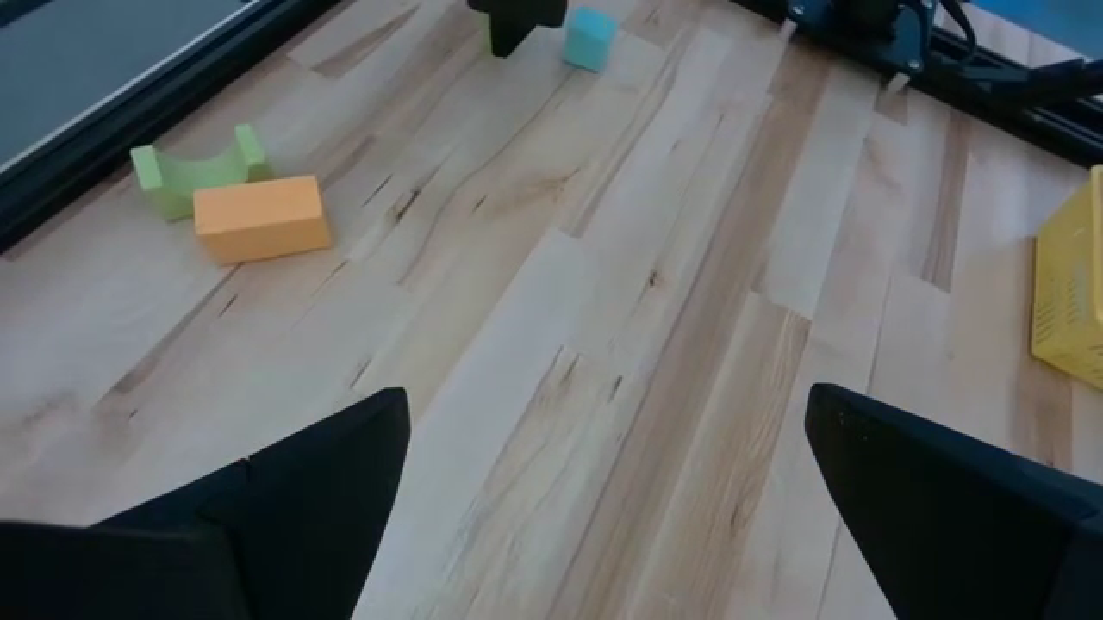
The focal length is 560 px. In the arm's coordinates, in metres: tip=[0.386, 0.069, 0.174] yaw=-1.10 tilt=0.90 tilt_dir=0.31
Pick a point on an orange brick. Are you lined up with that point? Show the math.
Orange brick: at (262, 223)
Going straight down, the gripper lands at: (505, 548)
Gap right in the picture: about -0.137 m
Gap up in the picture: about 0.148 m
Picture right, in the arm's axes = (cos(yaw), sin(yaw)) = (cos(-1.10), sin(-1.10)) = (0.454, -0.891)
Picture up, in the arm's axes = (-sin(yaw), cos(yaw)) = (0.891, 0.454)
Move = gap right * picture right + gap up * picture up = -0.137 * (0.454, -0.891) + 0.148 * (0.891, 0.454) = (0.070, 0.189) m
Goal = tip + move = (0.386, 0.069) + (0.070, 0.189) = (0.456, 0.258) m
Length of the move = sqrt(0.070^2 + 0.189^2) = 0.202 m
Lined up (within 0.02 m)? 0.202 >= 0.02, so no
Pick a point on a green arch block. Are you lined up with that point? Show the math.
Green arch block: at (169, 178)
Going straight down, the gripper lands at: (505, 548)
Gap right in the picture: about -0.192 m
Gap up in the picture: about 0.175 m
Picture right, in the arm's axes = (cos(yaw), sin(yaw)) = (cos(-1.10), sin(-1.10)) = (0.454, -0.891)
Picture up, in the arm's axes = (-sin(yaw), cos(yaw)) = (0.891, 0.454)
Move = gap right * picture right + gap up * picture up = -0.192 * (0.454, -0.891) + 0.175 * (0.891, 0.454) = (0.069, 0.251) m
Goal = tip + move = (0.386, 0.069) + (0.069, 0.251) = (0.455, 0.320) m
Length of the move = sqrt(0.069^2 + 0.251^2) = 0.260 m
Lined up (within 0.02 m)? 0.260 >= 0.02, so no
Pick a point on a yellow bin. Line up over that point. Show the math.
Yellow bin: at (1065, 329)
Going straight down, the gripper lands at: (505, 548)
Gap right in the picture: about 0.344 m
Gap up in the picture: about 0.131 m
Picture right, in the arm's axes = (cos(yaw), sin(yaw)) = (cos(-1.10), sin(-1.10)) = (0.454, -0.891)
Picture up, in the arm's axes = (-sin(yaw), cos(yaw)) = (0.891, 0.454)
Move = gap right * picture right + gap up * picture up = 0.344 * (0.454, -0.891) + 0.131 * (0.891, 0.454) = (0.273, -0.247) m
Goal = tip + move = (0.386, 0.069) + (0.273, -0.247) = (0.659, -0.178) m
Length of the move = sqrt(0.273^2 + (-0.247)^2) = 0.368 m
Lined up before moving (within 0.02 m)? 0.368 >= 0.02, so no
